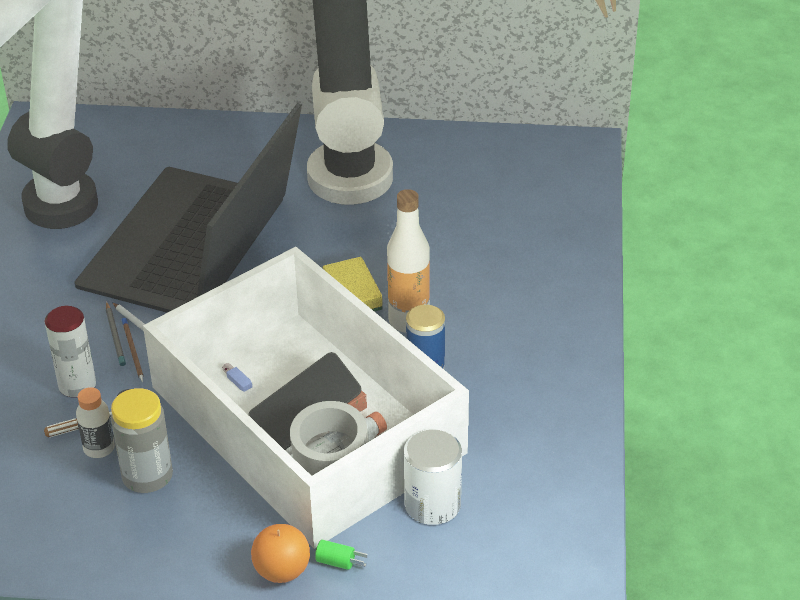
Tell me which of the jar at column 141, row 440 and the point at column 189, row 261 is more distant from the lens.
the point at column 189, row 261
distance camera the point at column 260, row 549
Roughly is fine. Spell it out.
two hundred seven centimetres
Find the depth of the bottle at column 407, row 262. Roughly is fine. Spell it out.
two hundred thirty-five centimetres
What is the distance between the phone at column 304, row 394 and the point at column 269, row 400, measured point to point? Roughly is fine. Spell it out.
five centimetres
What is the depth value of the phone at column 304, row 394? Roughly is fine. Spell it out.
two hundred twenty-seven centimetres
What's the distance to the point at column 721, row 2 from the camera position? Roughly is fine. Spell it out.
four hundred forty-eight centimetres
